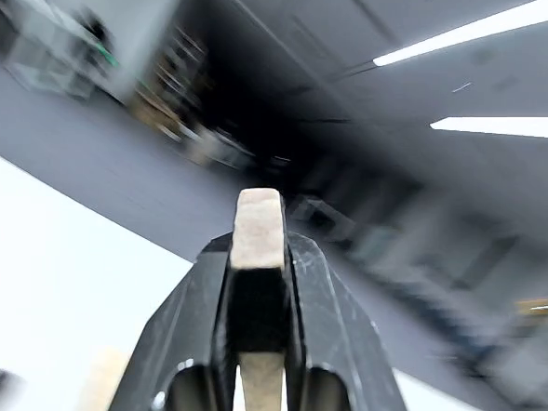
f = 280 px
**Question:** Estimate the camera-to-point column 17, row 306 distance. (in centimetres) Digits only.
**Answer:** 22.7

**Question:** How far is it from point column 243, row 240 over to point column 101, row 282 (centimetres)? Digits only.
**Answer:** 31.0

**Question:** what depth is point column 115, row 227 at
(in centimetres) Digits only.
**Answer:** 41.3

